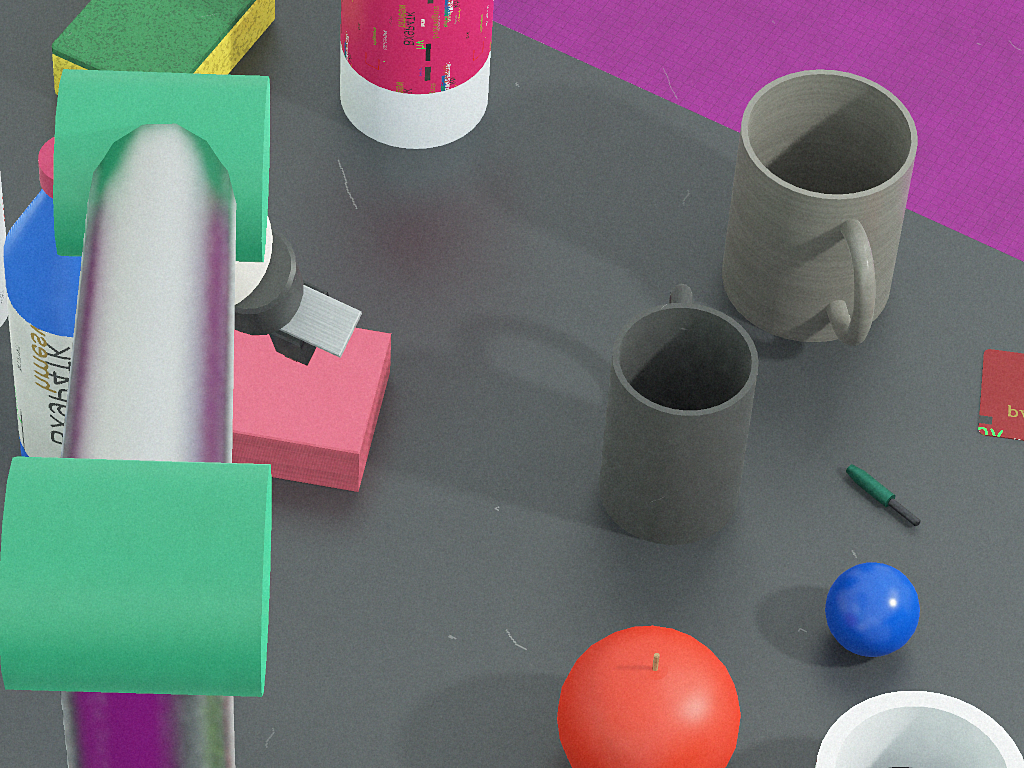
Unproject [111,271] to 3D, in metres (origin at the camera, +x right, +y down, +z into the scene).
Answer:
(-0.127, -0.036, 1.196)

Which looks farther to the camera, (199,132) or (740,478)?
(740,478)

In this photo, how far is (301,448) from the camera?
68.85 inches

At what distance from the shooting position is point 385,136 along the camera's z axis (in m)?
1.90

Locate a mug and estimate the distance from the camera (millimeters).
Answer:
[814, 238], 1780 millimeters

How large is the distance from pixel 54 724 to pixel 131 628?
0.66 m

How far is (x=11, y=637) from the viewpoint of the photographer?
103.3 centimetres

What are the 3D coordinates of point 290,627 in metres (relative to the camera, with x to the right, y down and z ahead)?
(-0.101, 0.111, 1.716)

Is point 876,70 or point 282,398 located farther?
point 876,70

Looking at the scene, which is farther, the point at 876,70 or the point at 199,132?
the point at 876,70

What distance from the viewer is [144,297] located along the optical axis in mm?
1170

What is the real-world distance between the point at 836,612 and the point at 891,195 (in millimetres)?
208

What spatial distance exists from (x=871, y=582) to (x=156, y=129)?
523 millimetres

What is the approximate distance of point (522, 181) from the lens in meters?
1.90

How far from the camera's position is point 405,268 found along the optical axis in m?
1.86

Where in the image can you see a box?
(309, 408)

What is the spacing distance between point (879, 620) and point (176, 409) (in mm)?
648

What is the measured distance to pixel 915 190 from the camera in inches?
118.27

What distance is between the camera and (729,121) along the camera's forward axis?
3.04m
